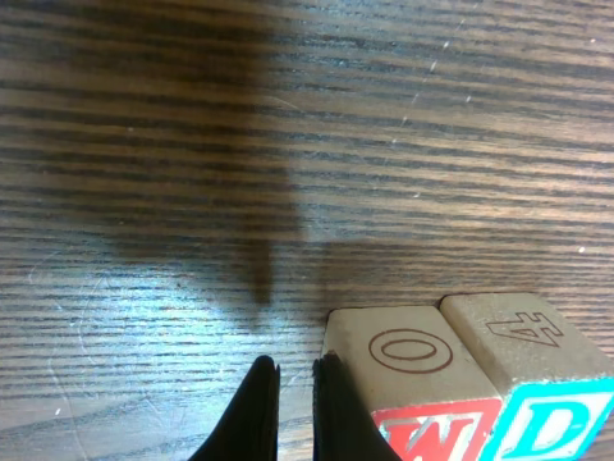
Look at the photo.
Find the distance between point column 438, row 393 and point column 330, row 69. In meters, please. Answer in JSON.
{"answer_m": 0.067}
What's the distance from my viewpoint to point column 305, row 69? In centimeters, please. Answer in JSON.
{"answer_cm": 7.7}
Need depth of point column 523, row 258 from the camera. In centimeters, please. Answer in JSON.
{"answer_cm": 11.0}
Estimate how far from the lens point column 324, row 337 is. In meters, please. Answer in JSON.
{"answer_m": 0.110}
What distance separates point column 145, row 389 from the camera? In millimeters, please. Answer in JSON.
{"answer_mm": 107}
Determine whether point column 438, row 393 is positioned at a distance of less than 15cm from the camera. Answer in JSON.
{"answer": true}
